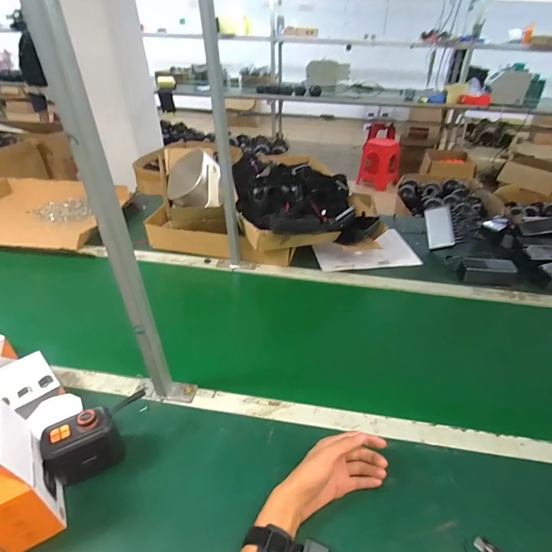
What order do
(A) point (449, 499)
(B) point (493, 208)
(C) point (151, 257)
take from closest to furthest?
(A) point (449, 499)
(C) point (151, 257)
(B) point (493, 208)

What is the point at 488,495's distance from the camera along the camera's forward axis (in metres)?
0.488

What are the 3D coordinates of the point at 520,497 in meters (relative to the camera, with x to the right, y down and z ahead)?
(0.353, 0.320, 0.486)

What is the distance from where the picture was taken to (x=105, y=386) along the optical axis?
0.659 m

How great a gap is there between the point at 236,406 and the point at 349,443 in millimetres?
222

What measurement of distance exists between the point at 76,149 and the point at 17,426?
344mm

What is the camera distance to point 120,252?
0.481 meters

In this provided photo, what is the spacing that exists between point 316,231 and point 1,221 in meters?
1.002

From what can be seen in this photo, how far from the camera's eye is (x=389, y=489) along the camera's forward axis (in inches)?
19.38

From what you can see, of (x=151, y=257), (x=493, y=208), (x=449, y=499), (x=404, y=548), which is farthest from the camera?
(x=493, y=208)

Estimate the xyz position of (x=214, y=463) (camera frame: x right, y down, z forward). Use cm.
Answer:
(-9.5, 29.3, 55.0)

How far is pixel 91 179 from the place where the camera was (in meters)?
0.431

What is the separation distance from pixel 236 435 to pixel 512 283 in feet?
2.511

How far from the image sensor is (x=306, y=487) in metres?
0.442

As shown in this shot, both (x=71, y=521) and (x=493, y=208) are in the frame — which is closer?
(x=71, y=521)

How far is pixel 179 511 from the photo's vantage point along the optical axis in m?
0.511

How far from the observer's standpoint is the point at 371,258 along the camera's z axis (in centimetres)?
104.8

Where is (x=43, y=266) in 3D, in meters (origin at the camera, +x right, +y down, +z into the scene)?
(-0.561, -0.022, 0.896)

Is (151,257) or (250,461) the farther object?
(151,257)

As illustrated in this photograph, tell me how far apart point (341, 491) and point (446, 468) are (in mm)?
173

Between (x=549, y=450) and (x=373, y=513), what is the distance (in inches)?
12.16

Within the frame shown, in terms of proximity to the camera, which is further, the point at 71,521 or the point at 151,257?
the point at 151,257

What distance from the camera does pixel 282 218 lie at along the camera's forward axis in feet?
2.793
